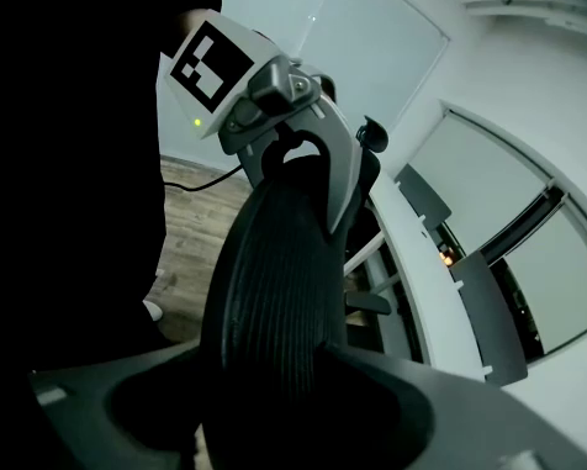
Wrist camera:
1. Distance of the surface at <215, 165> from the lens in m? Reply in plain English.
Looking through the camera, the surface at <215, 165> is about 1.89 metres away.
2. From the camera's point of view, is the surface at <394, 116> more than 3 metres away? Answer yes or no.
No.
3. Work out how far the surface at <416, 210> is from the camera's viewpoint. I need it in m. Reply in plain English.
Relative to the camera, the surface at <416, 210> sits at a depth of 1.52 metres.
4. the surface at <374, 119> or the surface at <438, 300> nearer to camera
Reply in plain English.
Of the two, the surface at <374, 119> and the surface at <438, 300>, the one nearest the camera is the surface at <438, 300>.
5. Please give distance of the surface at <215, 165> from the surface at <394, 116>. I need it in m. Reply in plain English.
Taking depth into account, the surface at <215, 165> and the surface at <394, 116> are 1.95 metres apart.
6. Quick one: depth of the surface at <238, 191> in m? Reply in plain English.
The depth of the surface at <238, 191> is 1.86 metres.
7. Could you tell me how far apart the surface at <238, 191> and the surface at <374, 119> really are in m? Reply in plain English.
Between the surface at <238, 191> and the surface at <374, 119>, the distance is 1.57 metres.
